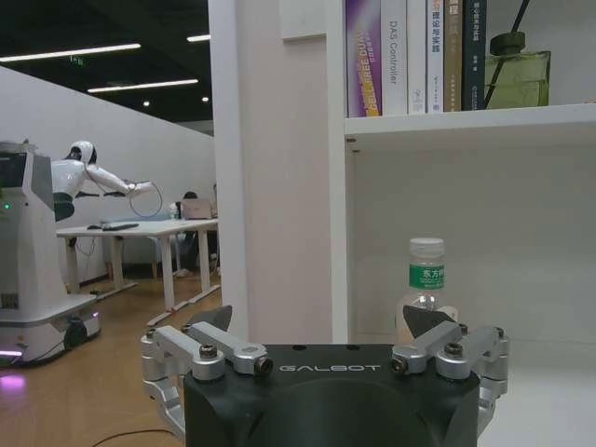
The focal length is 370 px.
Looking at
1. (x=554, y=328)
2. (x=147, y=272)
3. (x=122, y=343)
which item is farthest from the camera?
(x=147, y=272)

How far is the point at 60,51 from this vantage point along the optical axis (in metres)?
5.886

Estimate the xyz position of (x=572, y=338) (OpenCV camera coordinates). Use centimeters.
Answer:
(46.2, 18.8, 60.8)

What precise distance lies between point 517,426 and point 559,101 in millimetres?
489

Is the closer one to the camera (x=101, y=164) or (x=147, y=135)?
(x=101, y=164)

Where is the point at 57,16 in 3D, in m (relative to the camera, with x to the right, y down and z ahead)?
(-3.637, -3.195, 5.556)

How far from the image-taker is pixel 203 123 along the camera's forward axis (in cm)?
633.8

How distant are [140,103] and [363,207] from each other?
6922 millimetres

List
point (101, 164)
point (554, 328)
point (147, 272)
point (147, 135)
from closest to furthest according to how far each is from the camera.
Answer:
point (554, 328)
point (101, 164)
point (147, 272)
point (147, 135)

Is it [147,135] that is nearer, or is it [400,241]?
[400,241]

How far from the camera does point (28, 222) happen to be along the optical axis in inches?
83.34

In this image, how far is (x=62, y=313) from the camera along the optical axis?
2294 millimetres

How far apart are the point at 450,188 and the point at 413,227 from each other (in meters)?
0.089

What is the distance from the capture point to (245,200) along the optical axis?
0.704m

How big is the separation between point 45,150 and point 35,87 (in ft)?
2.021

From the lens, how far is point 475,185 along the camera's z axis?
2.008ft

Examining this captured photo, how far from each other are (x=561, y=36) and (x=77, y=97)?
458.6cm

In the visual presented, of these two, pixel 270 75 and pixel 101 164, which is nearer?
pixel 270 75

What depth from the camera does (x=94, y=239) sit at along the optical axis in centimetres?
398.9

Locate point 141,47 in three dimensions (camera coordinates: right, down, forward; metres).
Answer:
(-2.495, -2.877, 5.844)

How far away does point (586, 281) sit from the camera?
1.955 ft

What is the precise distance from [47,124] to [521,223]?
433.6cm

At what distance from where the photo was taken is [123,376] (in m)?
2.021
